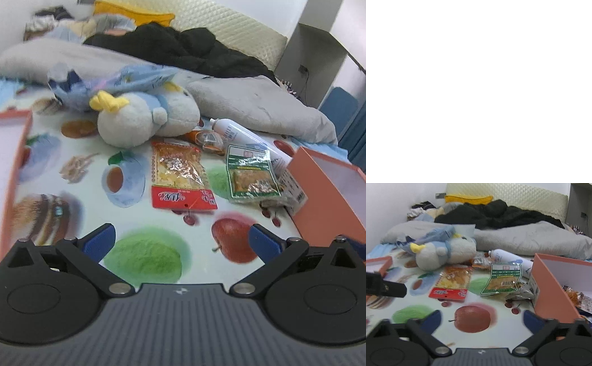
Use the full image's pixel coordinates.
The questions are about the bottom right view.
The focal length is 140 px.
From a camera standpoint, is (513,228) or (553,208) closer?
(513,228)

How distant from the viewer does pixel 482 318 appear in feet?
0.96

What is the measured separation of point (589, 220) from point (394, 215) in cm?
270.9

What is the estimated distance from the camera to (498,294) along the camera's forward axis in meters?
0.37

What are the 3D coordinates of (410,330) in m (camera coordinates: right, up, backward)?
(-0.042, -0.034, -0.070)

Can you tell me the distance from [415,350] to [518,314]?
290mm

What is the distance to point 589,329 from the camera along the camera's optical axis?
6.0cm

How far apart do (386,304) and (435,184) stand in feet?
6.81

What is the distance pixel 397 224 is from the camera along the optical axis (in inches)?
54.63

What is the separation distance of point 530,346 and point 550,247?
2.021ft

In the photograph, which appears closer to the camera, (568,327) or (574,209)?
(568,327)

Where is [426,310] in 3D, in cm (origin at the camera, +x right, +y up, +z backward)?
(-12.5, -8.7, -29.9)

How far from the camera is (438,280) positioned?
411 mm

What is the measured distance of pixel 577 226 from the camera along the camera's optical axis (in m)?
1.65

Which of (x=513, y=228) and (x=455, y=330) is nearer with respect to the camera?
(x=455, y=330)

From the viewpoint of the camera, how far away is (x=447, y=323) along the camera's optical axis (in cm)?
27.3

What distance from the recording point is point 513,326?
27.3cm
